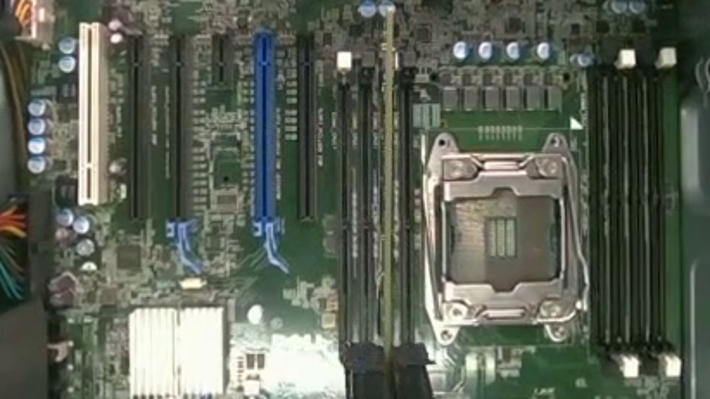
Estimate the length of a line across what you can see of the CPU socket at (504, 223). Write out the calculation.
True size ≈ 8.2 cm
Edges: (503, 155), (506, 324)
Size in pixels = √((506 - 503)² + (324 - 155)²) = 169 px
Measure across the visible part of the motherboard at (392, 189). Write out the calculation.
True size ≈ 30.5 cm
Edges: (57, 205), (676, 177)
Size in pixels = √((676 - 57)² + (205 - 177)²) = 620 px
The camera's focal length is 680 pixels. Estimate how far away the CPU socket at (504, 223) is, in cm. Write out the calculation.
Depth = focal length · true size / size in pixels = 680 · 8.2 / 169 = 33.0 cm
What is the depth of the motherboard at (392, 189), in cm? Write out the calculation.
Depth = focal length · true size / size in pixels = 680 · 30.5 / 620 = 33.5 cm
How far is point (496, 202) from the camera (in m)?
0.333
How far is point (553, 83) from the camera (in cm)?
33.8
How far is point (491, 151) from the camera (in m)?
0.336
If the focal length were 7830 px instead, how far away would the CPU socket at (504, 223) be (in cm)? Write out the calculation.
Depth = focal length · true size / size in pixels = 7830 · 8.2 / 169 = 379.9 cm
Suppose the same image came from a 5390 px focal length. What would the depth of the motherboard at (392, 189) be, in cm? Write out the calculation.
Depth = focal length · true size / size in pixels = 5390 · 30.5 / 620 = 265.2 cm
